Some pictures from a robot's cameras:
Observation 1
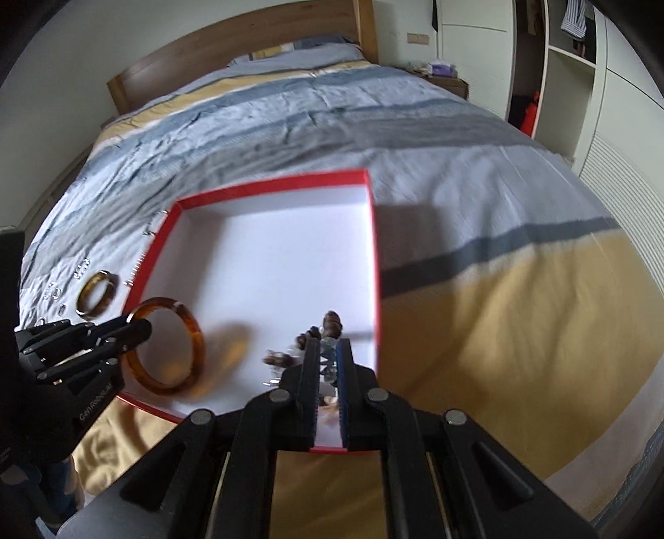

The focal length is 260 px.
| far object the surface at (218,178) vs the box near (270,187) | The surface at (218,178). |
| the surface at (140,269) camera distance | 18.7 centimeters. |
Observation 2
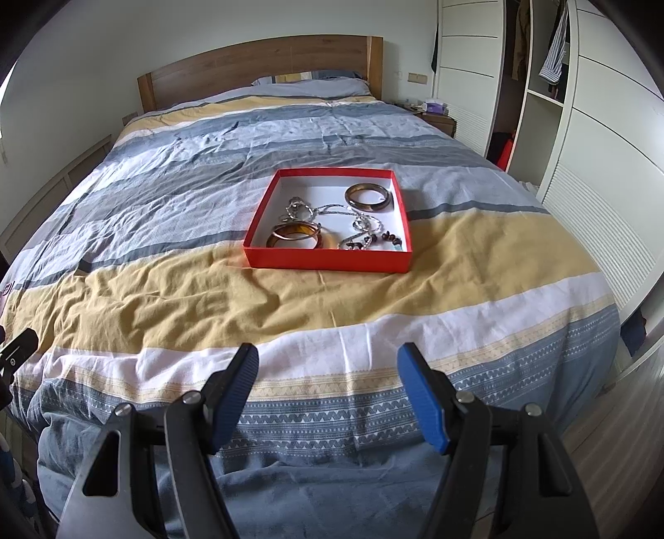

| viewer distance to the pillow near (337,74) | 133.0 centimeters. |
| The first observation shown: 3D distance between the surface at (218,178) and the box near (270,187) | 15.9 centimeters. |
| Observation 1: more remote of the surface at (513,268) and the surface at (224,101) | The surface at (224,101). |
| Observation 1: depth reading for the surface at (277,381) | 15.5 centimeters. |
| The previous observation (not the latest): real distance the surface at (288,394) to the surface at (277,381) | 8.4 centimeters. |
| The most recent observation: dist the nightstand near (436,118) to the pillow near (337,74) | 76.0 centimeters. |
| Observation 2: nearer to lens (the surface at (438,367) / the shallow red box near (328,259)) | The surface at (438,367). |
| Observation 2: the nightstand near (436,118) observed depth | 142.7 centimeters. |
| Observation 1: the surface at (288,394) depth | 7.8 centimeters. |
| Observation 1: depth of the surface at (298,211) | 23.8 centimeters. |
